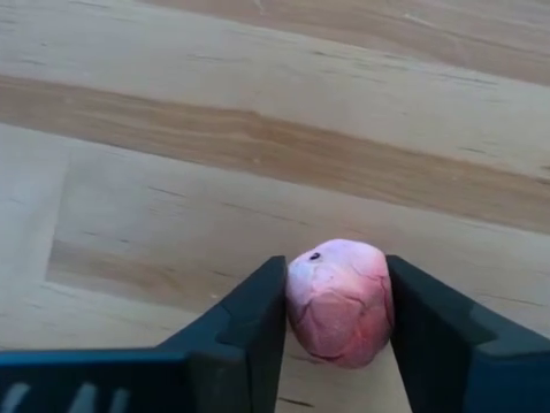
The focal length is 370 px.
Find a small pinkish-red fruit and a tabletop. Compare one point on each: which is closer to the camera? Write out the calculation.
Small pinkish-red fruit: pixel (338, 301), depth ≈ 8.3 cm
Tabletop: pixel (273, 137), depth ≈ 11.2 cm
Depths: 8.3 < 11.2
Closer to the camera: small pinkish-red fruit
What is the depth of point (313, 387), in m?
0.111
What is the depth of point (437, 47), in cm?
11.2
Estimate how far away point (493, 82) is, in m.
0.113
